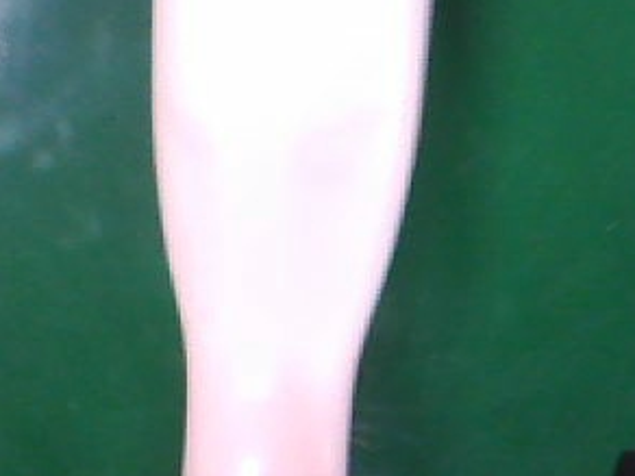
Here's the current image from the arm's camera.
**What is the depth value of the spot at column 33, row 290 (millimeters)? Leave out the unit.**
211

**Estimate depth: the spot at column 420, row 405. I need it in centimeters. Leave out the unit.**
22.1

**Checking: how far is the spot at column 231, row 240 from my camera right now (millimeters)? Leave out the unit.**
152

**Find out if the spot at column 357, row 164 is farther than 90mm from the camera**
yes

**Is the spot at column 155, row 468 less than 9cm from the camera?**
no

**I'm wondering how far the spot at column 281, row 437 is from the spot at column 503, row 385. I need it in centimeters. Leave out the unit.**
8.2

